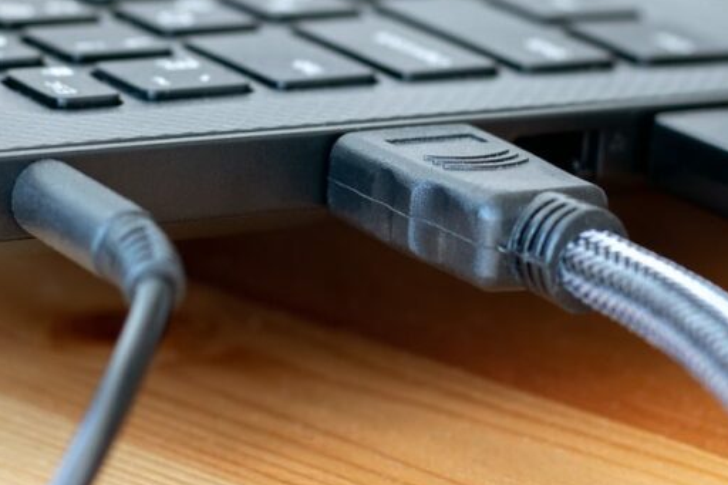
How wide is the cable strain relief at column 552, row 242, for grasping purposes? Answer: Approximately 1.2 cm
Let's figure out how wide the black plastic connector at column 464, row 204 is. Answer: Approximately 1.7 cm
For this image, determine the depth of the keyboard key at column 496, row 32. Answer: Approximately 39.3 cm
